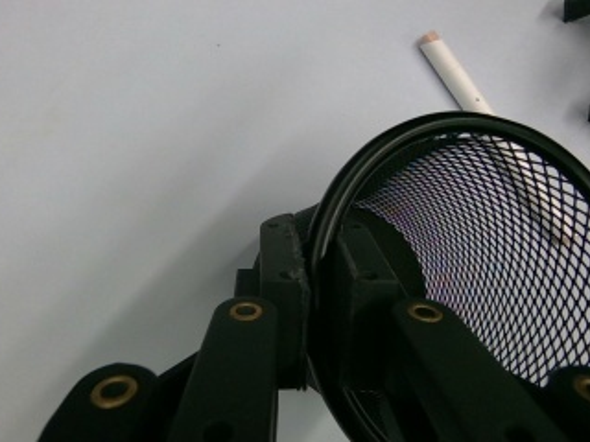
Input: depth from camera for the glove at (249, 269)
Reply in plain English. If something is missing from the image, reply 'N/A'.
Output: N/A
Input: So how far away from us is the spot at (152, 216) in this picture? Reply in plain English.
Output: Relative to the camera, the spot at (152, 216) sits at a depth of 19.6 cm.
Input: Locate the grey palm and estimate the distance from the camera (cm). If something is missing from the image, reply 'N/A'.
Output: N/A
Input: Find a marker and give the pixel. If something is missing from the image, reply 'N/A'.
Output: (454, 76)
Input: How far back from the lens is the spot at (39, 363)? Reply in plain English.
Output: The camera depth at the spot at (39, 363) is 16.9 cm.
